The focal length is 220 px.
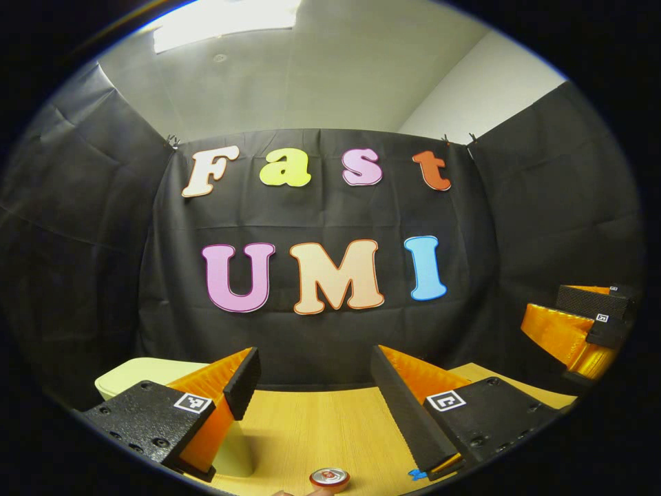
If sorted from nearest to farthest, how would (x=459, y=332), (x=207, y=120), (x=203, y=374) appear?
(x=203, y=374) → (x=459, y=332) → (x=207, y=120)

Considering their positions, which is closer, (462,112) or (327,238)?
(327,238)

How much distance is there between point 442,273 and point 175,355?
1.206 m

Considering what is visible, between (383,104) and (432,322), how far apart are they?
7.110 feet

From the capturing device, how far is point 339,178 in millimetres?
885

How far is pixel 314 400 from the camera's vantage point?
20.77 inches

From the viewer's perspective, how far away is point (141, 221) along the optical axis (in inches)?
27.35

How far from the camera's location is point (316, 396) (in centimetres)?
55.4

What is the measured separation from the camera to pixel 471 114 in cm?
94.6

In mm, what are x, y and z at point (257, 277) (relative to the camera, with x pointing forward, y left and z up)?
(763, 270, -126)

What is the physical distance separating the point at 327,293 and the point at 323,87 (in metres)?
1.982

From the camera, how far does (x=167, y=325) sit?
0.695 m

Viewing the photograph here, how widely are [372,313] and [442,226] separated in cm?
50.7

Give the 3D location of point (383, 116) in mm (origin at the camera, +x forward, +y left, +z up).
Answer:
(1866, -589, 1580)

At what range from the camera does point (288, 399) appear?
530 mm

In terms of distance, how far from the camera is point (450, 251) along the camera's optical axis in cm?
80.5

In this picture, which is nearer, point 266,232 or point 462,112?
point 266,232
